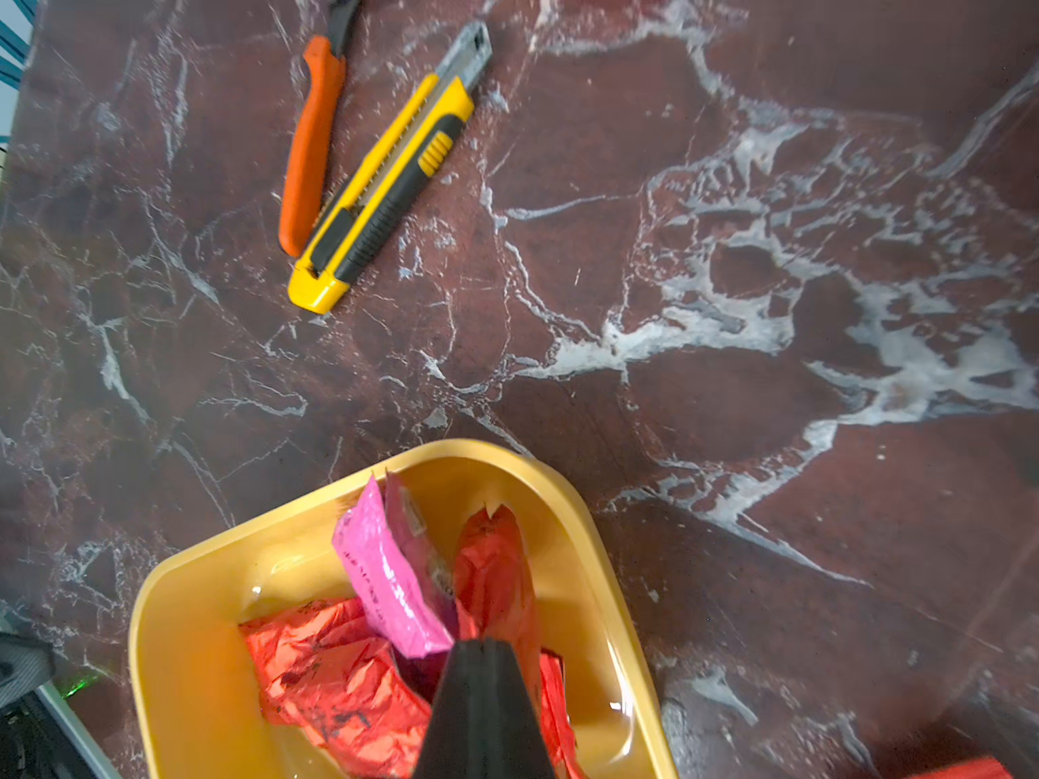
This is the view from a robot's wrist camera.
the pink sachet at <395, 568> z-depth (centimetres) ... 15.0
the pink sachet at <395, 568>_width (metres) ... 0.031
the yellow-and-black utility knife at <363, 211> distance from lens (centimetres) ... 23.4
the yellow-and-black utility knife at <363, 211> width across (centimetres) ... 3.2
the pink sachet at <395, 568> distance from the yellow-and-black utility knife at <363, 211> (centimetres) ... 16.8
